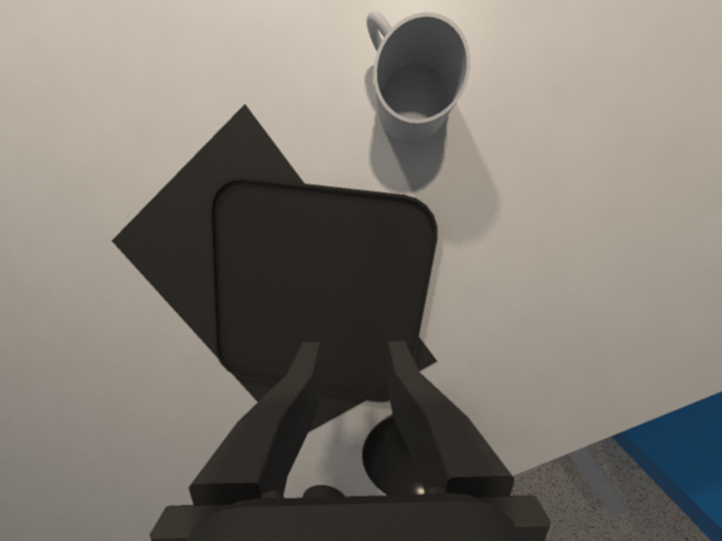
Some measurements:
I'd like the distance from the camera to the mug at (417, 72). Tell me briefly.
11.5 inches from the camera.
I'd like the distance from the camera to point (370, 416). Tell me briefly.
16.6 inches from the camera.
I'd like the distance from the camera to the tray at (317, 280). Tell me briefly.
14.5 inches from the camera.
I'd like the distance from the camera to point (597, 359). Tell me briefly.
14.1 inches from the camera.
I'd like the distance from the camera to point (372, 179). Tell me briefly.
13.0 inches from the camera.
